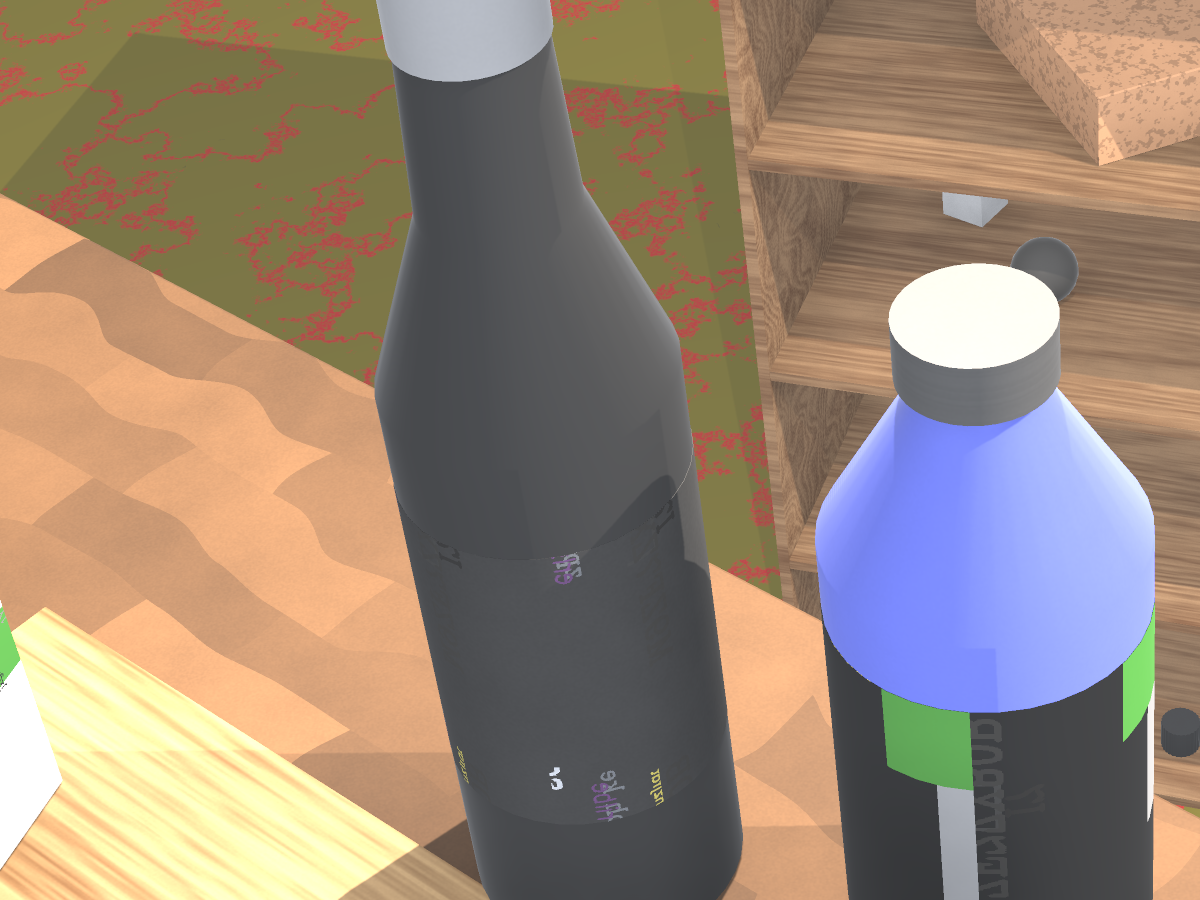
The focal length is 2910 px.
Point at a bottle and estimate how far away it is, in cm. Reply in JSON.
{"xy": [989, 618], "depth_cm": 52.1}
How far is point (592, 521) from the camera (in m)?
0.551
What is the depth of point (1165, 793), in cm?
181.5
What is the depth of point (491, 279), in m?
0.527
